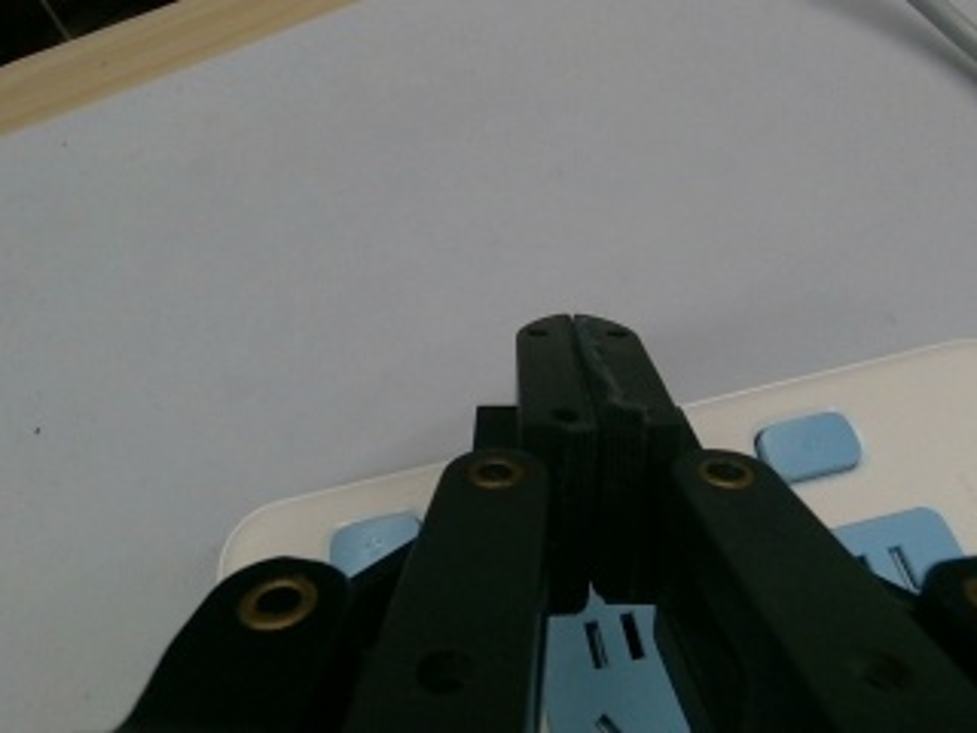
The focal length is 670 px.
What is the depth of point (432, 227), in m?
0.21
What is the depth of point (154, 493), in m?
0.17
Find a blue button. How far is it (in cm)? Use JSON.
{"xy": [810, 444], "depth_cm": 12.4}
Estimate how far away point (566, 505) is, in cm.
7.9
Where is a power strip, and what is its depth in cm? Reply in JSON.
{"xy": [947, 413], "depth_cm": 12.6}
